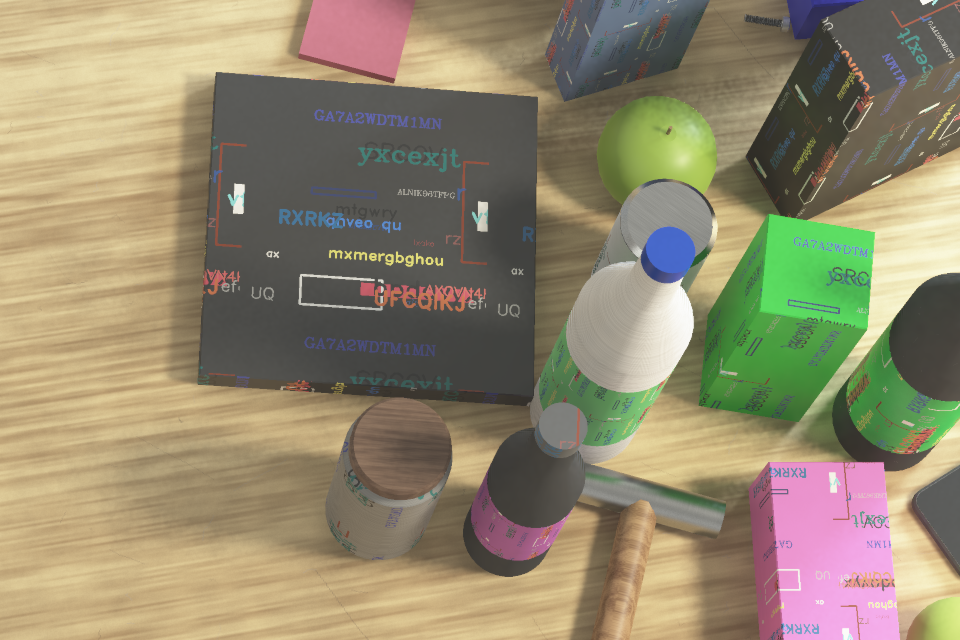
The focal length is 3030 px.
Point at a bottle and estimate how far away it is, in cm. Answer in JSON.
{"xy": [527, 493], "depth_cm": 189.6}
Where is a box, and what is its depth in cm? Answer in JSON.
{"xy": [787, 318], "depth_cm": 193.4}
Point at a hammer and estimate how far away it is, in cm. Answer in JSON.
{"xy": [637, 536], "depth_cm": 203.5}
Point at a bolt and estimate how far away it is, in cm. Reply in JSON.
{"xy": [770, 21], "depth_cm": 220.7}
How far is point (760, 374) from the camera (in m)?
2.031
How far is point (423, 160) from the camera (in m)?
2.115
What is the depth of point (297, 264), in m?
2.074
